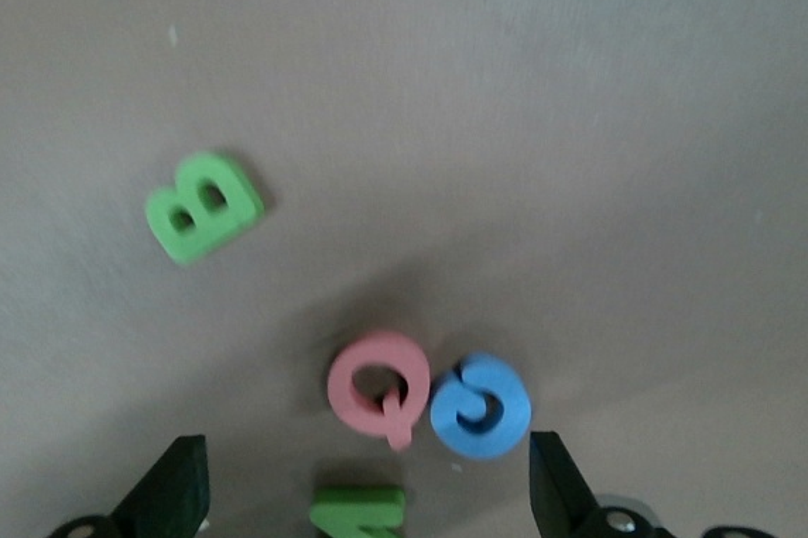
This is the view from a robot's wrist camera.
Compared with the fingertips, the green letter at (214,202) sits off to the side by 47 mm to the left.
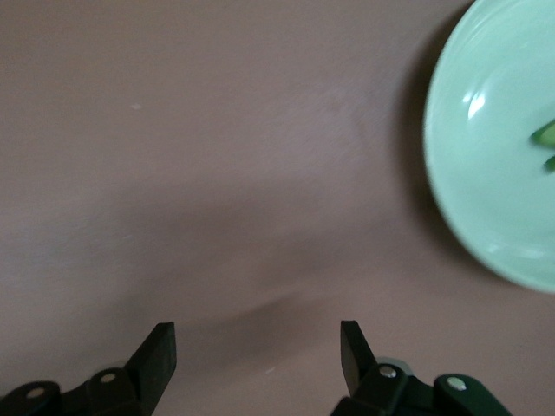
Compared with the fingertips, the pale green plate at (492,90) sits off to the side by 143 mm to the right.
